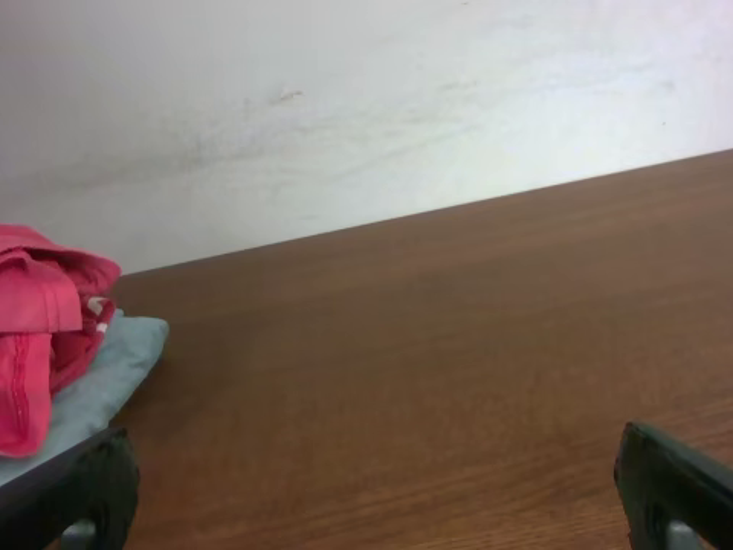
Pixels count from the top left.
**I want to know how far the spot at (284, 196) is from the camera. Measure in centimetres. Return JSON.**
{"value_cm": 61.1}

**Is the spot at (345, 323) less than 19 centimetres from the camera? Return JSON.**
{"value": false}

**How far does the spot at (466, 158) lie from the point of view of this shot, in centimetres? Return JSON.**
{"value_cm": 60.4}

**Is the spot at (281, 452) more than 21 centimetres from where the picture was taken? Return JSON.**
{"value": true}

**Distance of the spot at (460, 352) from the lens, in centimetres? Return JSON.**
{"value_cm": 38.7}

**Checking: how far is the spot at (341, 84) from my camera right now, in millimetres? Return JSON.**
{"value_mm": 555}

